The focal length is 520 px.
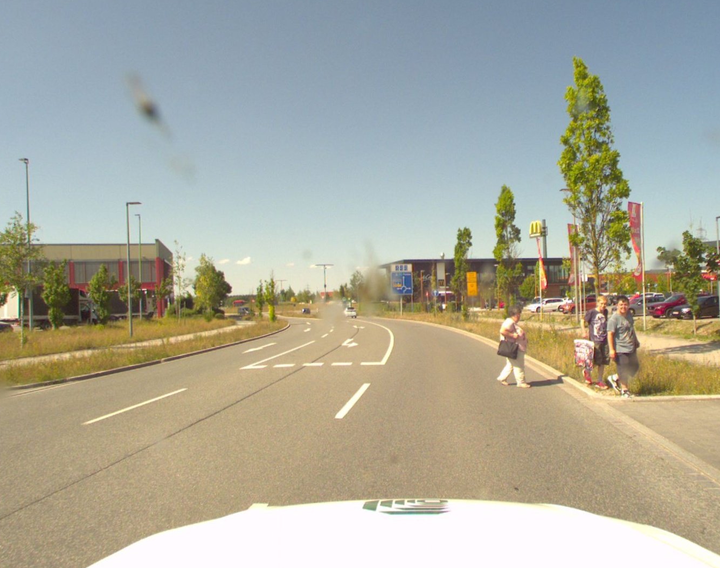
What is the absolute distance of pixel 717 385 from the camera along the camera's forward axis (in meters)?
7.74

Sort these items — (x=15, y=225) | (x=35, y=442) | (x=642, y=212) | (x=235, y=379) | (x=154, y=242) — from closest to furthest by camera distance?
(x=35, y=442) < (x=235, y=379) < (x=15, y=225) < (x=642, y=212) < (x=154, y=242)

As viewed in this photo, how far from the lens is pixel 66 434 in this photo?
685 centimetres

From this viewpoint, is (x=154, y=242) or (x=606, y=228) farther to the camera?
(x=154, y=242)

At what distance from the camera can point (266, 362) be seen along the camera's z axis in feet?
49.0

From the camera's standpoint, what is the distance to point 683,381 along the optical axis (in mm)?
8171

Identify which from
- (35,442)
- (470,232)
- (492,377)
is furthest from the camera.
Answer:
(470,232)

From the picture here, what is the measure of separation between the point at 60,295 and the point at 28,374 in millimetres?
24873

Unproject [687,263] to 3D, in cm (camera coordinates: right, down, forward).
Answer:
(1477, -91, 2246)

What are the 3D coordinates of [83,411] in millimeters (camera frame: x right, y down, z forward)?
(-4390, 2021, 8681)

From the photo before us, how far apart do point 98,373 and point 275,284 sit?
129 ft

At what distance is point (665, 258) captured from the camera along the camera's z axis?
23182mm

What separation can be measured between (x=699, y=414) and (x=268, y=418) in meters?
5.65

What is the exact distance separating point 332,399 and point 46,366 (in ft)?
34.6

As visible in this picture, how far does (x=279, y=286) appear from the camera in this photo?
5329 cm

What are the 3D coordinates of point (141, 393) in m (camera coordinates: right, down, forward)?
(-4.14, 2.08, 10.32)

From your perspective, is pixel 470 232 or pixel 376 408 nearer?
pixel 376 408

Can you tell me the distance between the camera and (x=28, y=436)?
22.8 ft

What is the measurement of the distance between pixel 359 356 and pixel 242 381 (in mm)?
4997

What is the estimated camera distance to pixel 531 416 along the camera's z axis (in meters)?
6.75

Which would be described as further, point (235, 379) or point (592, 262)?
point (592, 262)

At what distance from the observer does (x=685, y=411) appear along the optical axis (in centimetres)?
652

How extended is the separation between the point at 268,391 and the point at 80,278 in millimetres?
82832
